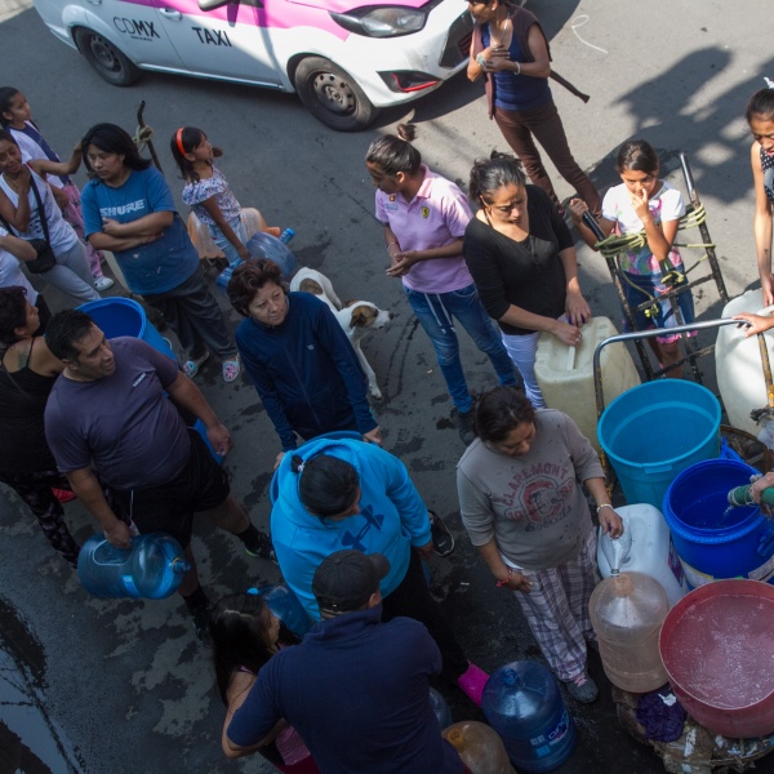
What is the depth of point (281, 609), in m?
3.965
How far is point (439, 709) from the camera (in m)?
3.719
